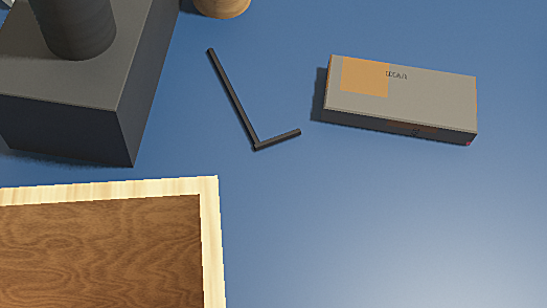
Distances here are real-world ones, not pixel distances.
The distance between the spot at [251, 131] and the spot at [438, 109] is 83 mm.
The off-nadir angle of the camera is 28 deg.
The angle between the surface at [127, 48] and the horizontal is 0 deg.
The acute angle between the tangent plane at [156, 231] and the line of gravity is 0 deg.
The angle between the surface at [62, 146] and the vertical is 0 deg.
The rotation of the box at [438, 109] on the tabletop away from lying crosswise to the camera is 9 deg.
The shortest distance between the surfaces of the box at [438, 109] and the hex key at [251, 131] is 11 mm.
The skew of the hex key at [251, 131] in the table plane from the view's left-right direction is 65 deg.
